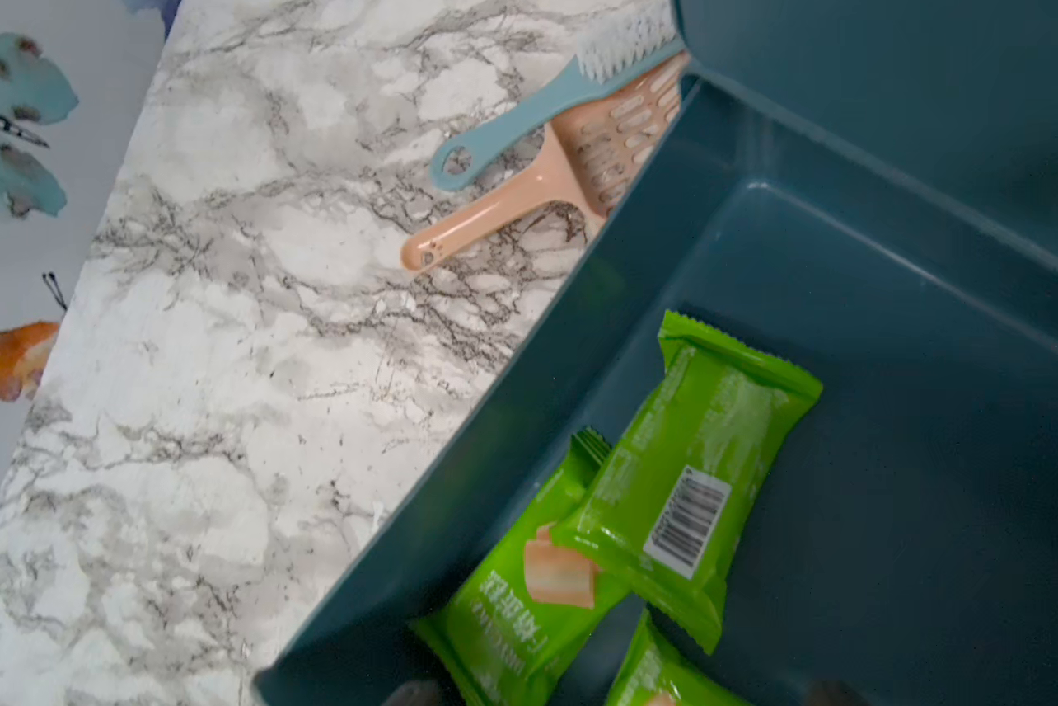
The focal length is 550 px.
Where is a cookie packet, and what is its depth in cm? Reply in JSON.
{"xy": [655, 524], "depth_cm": 15.2}
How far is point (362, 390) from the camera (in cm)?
31.2
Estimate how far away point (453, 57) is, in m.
0.35
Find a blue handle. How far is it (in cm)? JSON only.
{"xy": [567, 91], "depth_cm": 29.4}
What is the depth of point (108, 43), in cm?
46.1
